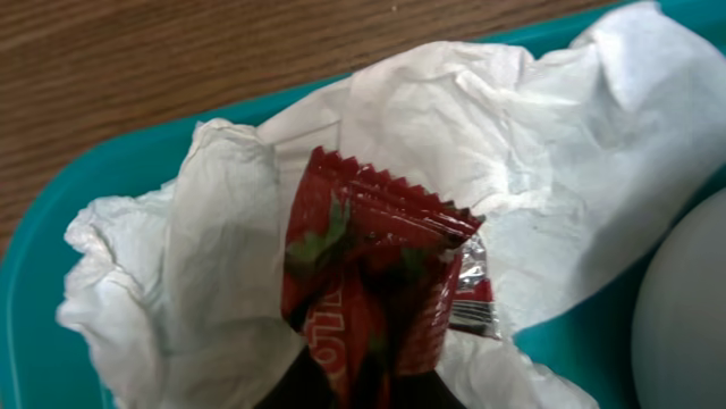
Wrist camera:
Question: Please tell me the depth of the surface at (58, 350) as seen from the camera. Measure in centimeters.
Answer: 10.5 centimeters

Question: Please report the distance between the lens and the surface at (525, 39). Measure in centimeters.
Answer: 10.3 centimeters

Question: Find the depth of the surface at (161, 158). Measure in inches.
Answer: 4.2 inches

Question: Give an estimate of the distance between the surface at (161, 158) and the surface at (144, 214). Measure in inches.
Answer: 0.7 inches

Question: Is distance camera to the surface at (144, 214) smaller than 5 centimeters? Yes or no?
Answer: no

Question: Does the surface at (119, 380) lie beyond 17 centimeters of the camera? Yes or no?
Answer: no

